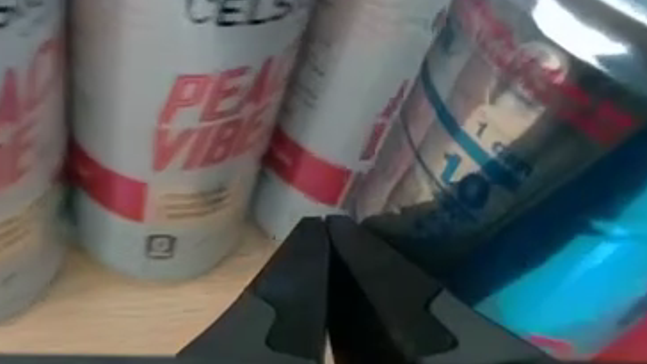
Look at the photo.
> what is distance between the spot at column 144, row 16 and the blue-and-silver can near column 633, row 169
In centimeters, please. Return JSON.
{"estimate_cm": 8.8}
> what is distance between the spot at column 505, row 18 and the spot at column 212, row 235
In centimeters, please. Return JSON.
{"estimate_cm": 9.8}
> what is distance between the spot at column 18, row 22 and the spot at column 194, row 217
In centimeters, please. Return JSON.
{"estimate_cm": 7.2}
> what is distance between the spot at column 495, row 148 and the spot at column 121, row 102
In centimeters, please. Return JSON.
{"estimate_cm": 7.7}
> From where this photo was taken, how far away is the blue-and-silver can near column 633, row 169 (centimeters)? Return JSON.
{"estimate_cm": 9.4}
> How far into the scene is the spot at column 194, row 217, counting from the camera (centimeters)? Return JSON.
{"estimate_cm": 15.2}
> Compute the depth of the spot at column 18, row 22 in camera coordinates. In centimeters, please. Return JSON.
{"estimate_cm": 9.4}
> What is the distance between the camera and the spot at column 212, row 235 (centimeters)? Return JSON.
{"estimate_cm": 16.2}
